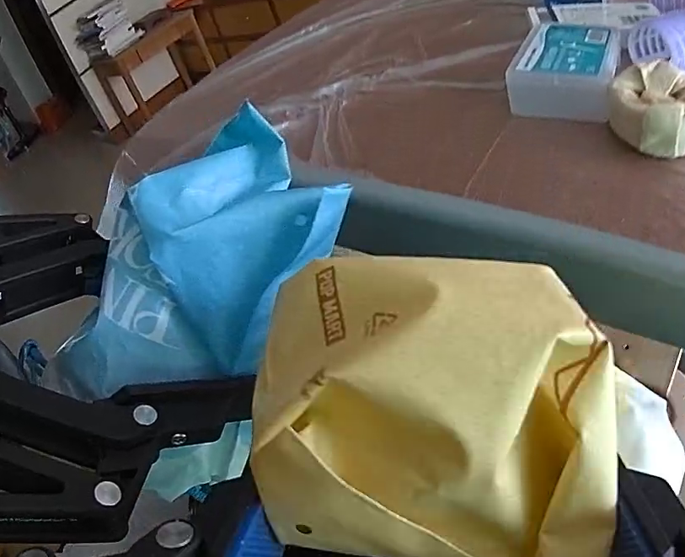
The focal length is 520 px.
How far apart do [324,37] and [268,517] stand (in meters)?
0.41

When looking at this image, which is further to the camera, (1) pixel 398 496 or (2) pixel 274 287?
(2) pixel 274 287

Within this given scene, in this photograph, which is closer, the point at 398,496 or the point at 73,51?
the point at 398,496

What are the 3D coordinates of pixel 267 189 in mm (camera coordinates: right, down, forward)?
(-25, -29, 166)

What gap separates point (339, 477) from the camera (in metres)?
0.09

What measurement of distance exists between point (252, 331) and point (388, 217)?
86 mm

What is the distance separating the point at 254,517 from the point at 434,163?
19.4 centimetres

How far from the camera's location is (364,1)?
0.46 m

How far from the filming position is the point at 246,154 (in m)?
0.17

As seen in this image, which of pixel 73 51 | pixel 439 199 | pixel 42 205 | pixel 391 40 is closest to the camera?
pixel 439 199

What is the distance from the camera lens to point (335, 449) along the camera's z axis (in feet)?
0.29

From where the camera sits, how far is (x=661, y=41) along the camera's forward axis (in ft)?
0.74

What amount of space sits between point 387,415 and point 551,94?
212mm

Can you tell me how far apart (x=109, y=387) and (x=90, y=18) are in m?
2.64

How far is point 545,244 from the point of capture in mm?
168

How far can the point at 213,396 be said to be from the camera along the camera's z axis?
148mm

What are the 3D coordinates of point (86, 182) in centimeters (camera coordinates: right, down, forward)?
(-136.2, -50.6, 246.8)

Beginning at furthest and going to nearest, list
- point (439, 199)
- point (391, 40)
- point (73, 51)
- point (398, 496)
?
point (73, 51) > point (391, 40) > point (439, 199) > point (398, 496)

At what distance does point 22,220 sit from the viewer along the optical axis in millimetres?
178

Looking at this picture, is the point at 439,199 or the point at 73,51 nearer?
the point at 439,199

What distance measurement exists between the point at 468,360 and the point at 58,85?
418.9cm

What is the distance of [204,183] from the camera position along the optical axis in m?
0.16

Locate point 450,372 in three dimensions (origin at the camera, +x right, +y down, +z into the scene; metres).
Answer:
(0.018, 0.016, 0.084)
